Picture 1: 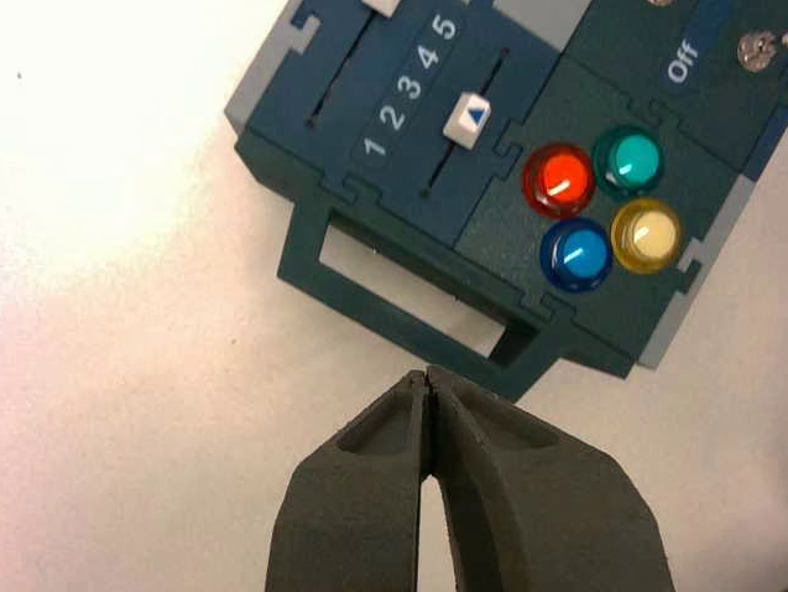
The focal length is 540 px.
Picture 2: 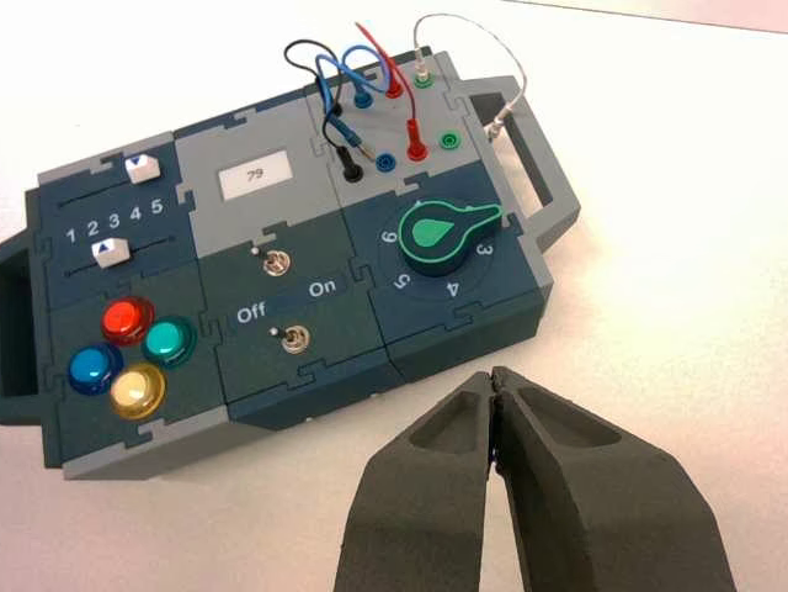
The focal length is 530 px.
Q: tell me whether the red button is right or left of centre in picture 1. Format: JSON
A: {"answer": "right"}
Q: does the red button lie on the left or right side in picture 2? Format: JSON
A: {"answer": "left"}
